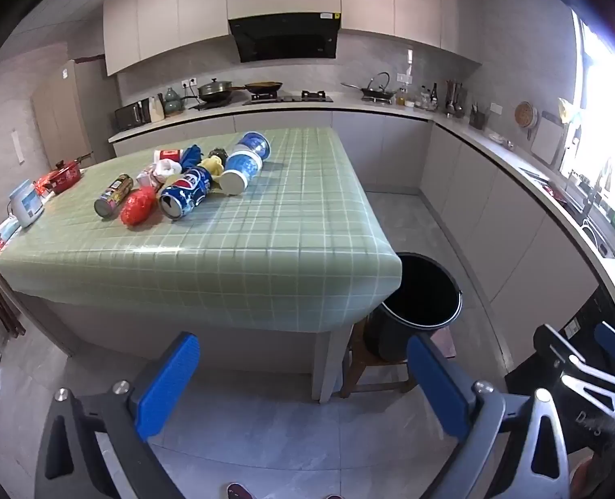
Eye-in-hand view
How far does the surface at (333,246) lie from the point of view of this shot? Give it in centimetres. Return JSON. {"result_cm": 32.9}
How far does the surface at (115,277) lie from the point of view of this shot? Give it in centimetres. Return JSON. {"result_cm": 31.9}
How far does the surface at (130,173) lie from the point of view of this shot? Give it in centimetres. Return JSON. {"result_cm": 61.2}
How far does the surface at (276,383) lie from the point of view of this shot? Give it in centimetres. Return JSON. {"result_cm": 94.7}
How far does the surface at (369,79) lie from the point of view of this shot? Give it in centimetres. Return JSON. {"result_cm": 188.9}
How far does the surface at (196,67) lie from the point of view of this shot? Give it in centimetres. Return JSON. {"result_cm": 175.5}
